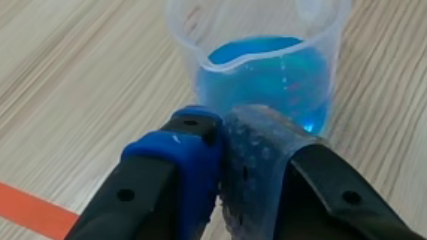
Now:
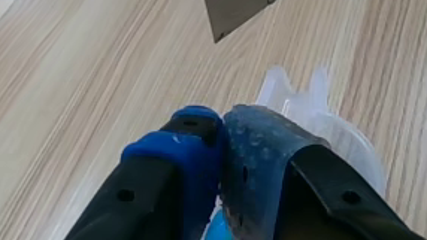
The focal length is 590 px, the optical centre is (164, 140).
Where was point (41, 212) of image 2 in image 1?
[61, 60]
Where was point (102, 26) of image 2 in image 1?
out of view
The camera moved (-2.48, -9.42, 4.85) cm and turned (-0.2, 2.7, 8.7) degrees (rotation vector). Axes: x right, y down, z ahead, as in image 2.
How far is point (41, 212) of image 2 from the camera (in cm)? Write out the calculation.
Same point in image 1: (61, 60)
Lens distortion: small
Corrected for the turn = (61, 60) rotated by (0.2, -2.7, -8.7) degrees = (21, 76)
Disparity in y = 76 - 212 = -136 px
Pixels from centre = 76 - 140 = -64 px
Depth = (focal length × move down - pixels from centre × move ahead) / disparity = (590 × (-9.42) - (-64) × 4.85) / (-136) = (-5557.8 - (-310.4)) / (-136) = -5247.4 / (-136) = 38.6 cm
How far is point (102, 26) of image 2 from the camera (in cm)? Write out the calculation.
Same point in image 1: out of view, so can't triangulate
Estimated depth ≈ 50.5 cm
